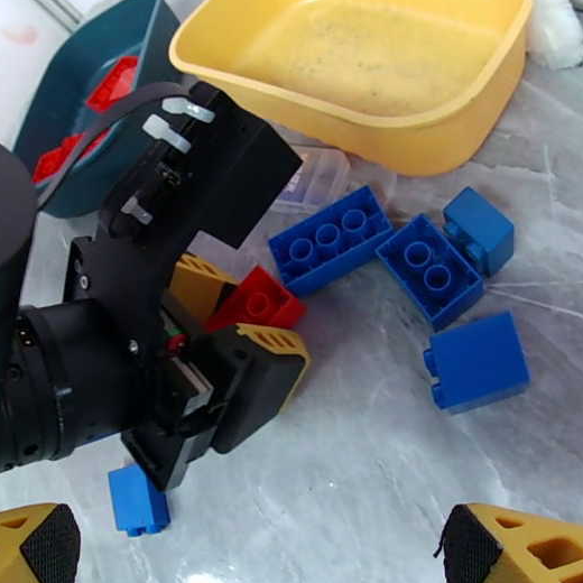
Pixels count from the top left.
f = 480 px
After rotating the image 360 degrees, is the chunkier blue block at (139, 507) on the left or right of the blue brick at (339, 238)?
Left.
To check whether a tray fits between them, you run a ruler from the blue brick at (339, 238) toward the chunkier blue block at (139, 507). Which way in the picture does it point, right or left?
Left.
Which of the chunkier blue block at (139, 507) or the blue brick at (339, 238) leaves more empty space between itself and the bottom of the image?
The blue brick.
